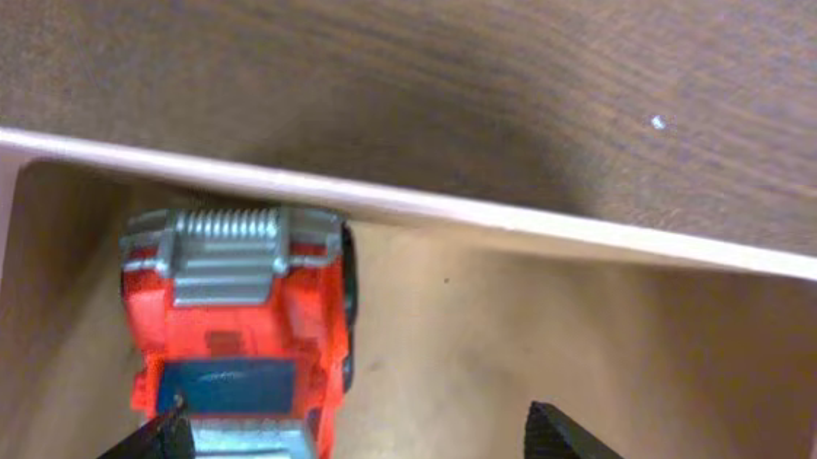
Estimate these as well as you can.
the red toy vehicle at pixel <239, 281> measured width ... 5 centimeters
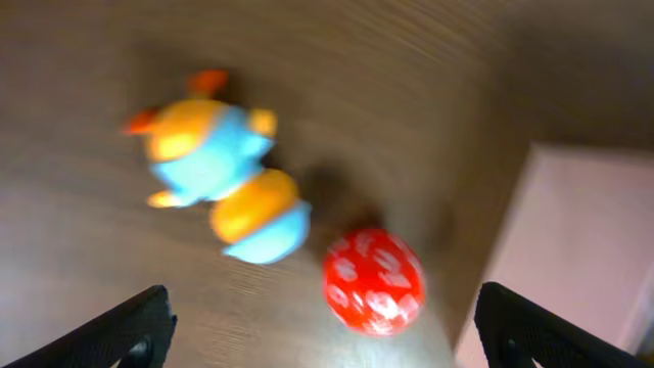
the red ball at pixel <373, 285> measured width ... 6 centimeters
